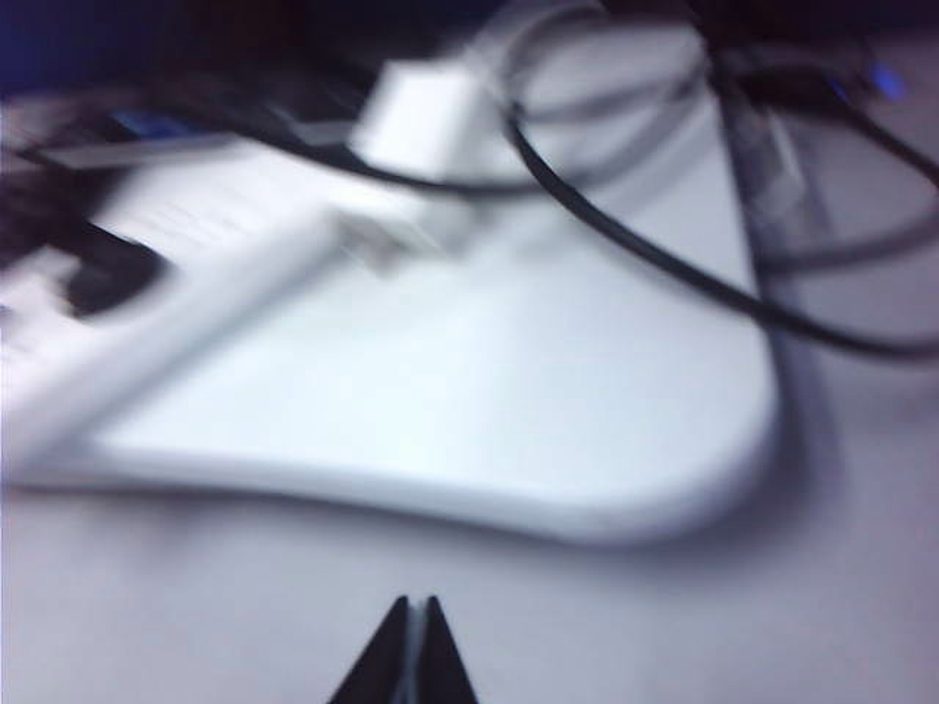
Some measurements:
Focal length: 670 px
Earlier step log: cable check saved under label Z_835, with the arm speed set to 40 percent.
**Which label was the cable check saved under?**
The cable check was saved under label Z_835.

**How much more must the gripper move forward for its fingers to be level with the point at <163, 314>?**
13.9 centimeters

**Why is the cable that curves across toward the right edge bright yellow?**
That cable is not yellow; it is black or very dark.

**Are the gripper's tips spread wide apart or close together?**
The gripper's tips are close together, with only a narrow gap between them.

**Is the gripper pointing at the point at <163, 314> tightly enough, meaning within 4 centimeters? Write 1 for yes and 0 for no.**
0

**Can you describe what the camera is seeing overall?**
The view is blurry and shows a pale surface with a large white, flat object that has a rounded corner. Dark cables loop across it, and a small white blocky item sits toward the back. The dark tips of a gripper show at the bottom edge.

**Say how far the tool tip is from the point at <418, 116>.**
20.8 centimeters

